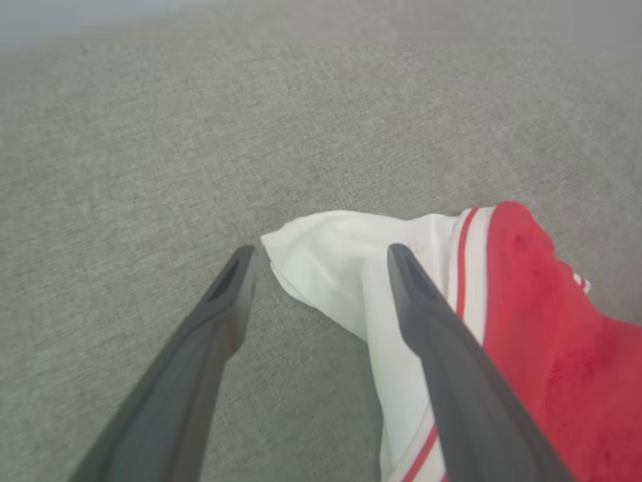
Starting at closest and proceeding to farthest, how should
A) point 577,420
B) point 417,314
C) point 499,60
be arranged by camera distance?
1. point 417,314
2. point 577,420
3. point 499,60

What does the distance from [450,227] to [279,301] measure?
0.095 metres

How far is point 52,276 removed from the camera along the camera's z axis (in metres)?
0.152

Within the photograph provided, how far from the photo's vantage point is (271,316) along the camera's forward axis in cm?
15.9

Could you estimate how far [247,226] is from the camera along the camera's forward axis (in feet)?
0.564

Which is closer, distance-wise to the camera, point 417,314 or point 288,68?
point 417,314

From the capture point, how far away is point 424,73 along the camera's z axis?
230 millimetres

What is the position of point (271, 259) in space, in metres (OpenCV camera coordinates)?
(-0.024, 0.009, 0.160)

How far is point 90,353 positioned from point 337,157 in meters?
0.156

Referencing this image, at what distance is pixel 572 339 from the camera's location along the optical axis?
15.5 centimetres

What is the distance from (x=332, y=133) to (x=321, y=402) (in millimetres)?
148

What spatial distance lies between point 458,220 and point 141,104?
193mm

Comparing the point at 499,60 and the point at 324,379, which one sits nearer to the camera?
the point at 324,379

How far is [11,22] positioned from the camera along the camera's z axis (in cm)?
26.5

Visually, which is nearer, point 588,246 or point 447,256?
point 447,256

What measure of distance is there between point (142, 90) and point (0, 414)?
0.177 meters

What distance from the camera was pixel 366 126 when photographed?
205 mm

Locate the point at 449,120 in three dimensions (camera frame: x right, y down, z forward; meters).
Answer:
(0.088, -0.082, 0.217)

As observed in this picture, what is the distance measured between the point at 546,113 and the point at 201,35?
25.8 centimetres

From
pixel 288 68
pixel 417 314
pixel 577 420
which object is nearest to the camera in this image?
pixel 417 314

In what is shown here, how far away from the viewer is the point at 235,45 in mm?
220

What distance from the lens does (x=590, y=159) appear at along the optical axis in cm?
22.7

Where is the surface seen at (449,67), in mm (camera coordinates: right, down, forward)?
(96, -131, 237)
